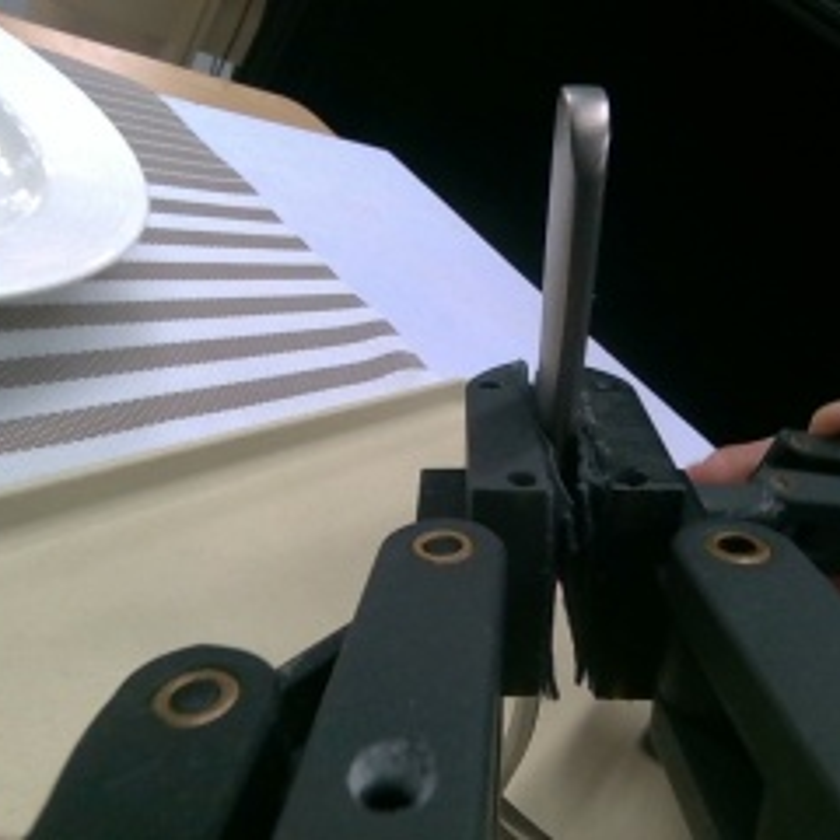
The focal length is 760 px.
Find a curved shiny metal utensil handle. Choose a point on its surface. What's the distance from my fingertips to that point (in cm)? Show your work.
Where the fingertips would meet: at (533, 433), depth ≈ 11.2 cm
Curved shiny metal utensil handle: at (582, 131), depth ≈ 8.1 cm
Ahead = object depth - fingertip depth = 8.1 - 11.2 = -3.1 cm
Right of the fingertips ≈ 0.3 cm
Down from the fingertips ≈ -3.3 cm
Distance = sqrt(ahead^2 + right^2 + down^2) = sqrt((-3.1)^2 + 0.3^2 + (-3.3)^2) = 4.5 cm
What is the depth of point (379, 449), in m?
0.286
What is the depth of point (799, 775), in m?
0.051
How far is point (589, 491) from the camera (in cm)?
8.5
